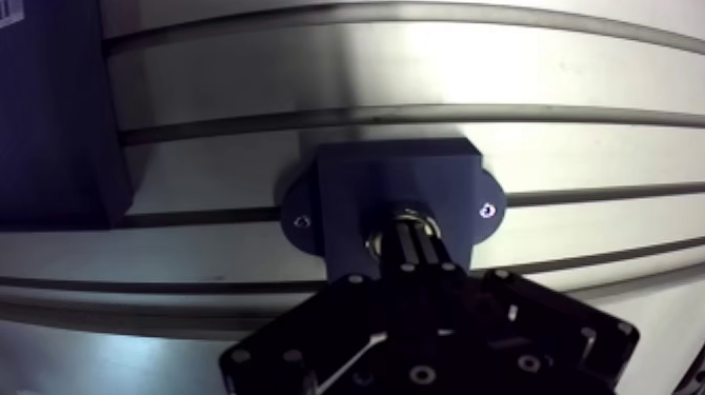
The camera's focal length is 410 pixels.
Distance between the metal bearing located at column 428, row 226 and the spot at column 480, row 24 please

9.9 centimeters

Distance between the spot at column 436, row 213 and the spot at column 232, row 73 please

11.7 centimeters

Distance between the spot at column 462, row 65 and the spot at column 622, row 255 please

18.6 centimeters

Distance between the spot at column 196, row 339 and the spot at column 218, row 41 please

18.2 centimeters

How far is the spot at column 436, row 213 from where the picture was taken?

18.7 centimeters

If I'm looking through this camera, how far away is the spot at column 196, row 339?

23.7 centimeters

